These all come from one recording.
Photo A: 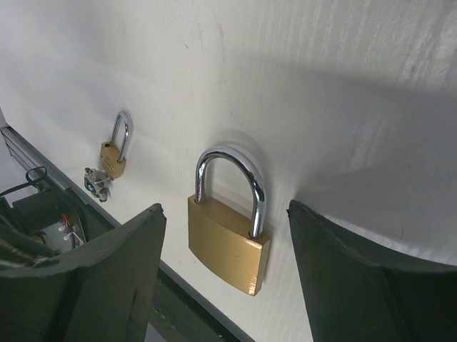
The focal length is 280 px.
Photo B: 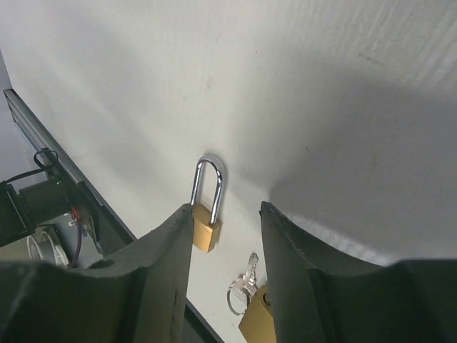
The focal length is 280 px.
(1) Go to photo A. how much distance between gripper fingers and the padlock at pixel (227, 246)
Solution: 4.4 cm
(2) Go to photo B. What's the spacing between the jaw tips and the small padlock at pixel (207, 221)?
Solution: 4.7 cm
